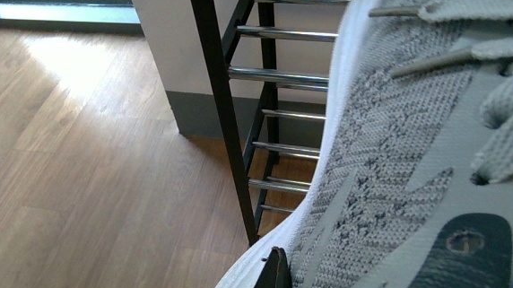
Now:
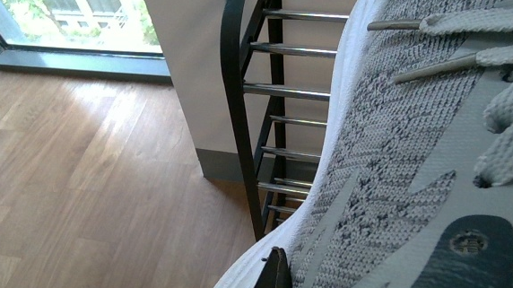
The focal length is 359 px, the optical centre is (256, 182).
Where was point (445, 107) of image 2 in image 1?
moved
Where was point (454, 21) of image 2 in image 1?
moved
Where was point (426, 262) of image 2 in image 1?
on the gripper
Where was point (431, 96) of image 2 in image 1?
moved
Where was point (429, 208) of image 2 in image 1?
on the gripper
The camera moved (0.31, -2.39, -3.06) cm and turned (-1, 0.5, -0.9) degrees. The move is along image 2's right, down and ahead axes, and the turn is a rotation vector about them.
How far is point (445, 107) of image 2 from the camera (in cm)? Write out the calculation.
In image 1: it moved, so can't triangulate
Estimated depth ≈ 7.7 cm
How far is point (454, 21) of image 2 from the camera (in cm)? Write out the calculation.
In image 1: it moved, so can't triangulate
Estimated depth ≈ 8.6 cm
